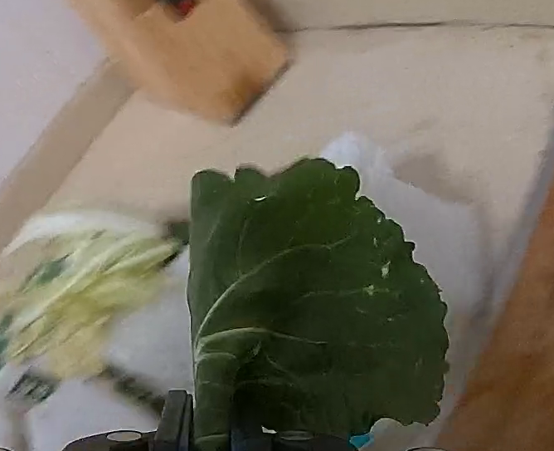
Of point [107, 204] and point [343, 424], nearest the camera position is point [343, 424].
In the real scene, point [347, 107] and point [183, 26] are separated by 13.9 centimetres, point to point.
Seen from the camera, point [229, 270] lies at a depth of 13.5 centimetres.
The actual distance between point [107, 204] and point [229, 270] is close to 37.4 centimetres.
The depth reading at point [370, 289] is 13.7 centimetres.
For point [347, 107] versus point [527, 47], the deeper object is point [347, 107].
